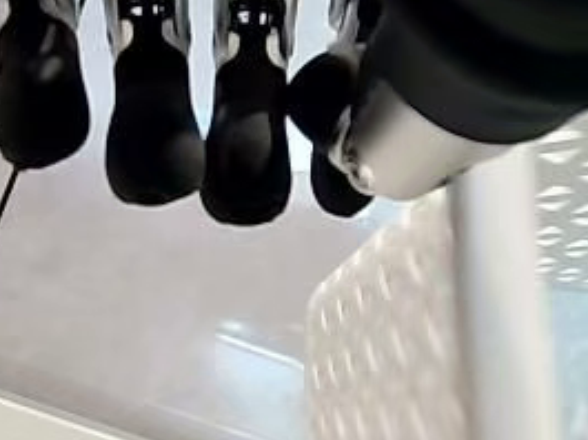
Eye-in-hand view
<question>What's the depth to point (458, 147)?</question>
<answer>The depth is 4 inches.</answer>
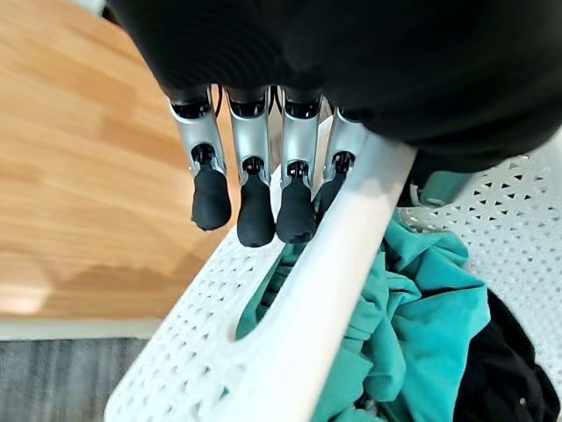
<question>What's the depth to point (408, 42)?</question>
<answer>The depth is 2 inches.</answer>
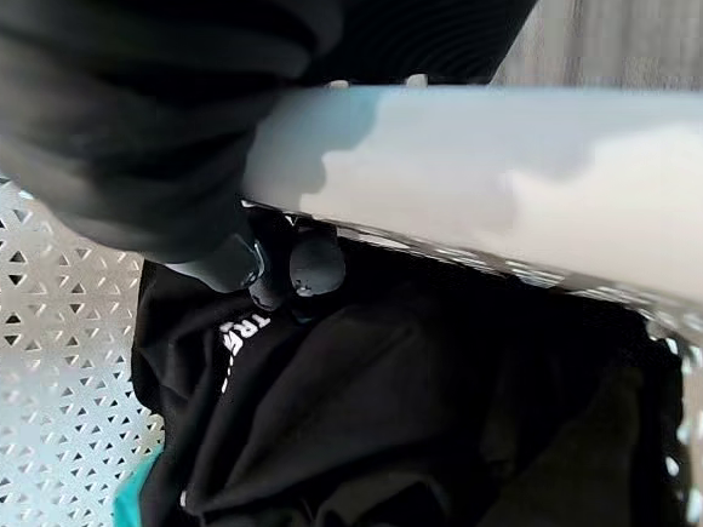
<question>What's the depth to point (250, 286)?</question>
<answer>The depth is 4 inches.</answer>
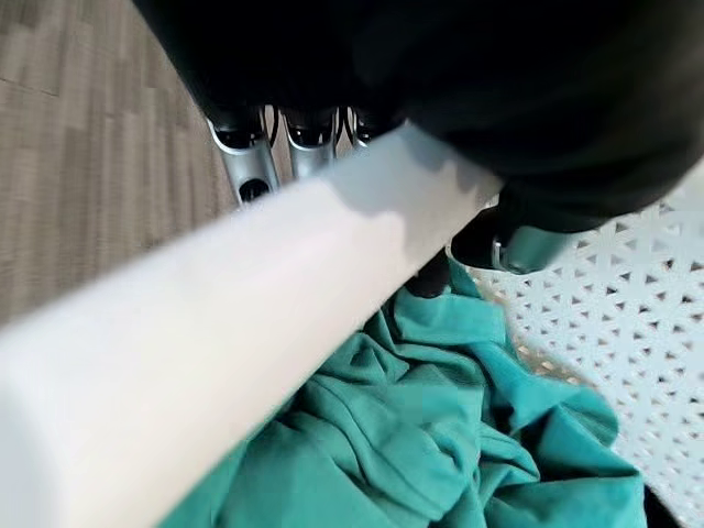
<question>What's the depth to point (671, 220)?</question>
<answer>The depth is 6 inches.</answer>
